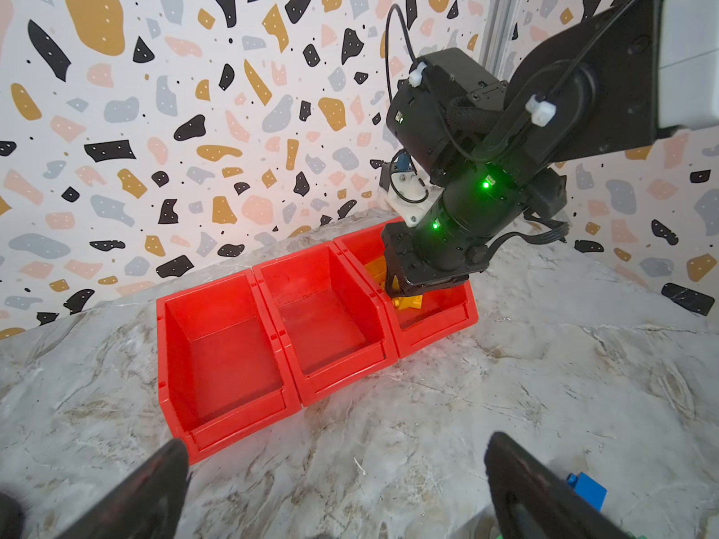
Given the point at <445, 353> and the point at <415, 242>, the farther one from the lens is the point at <445, 353>.
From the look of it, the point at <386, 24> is 505 mm from the camera.
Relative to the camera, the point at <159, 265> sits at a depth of 500 mm.
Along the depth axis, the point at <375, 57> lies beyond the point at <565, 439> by 210 mm.
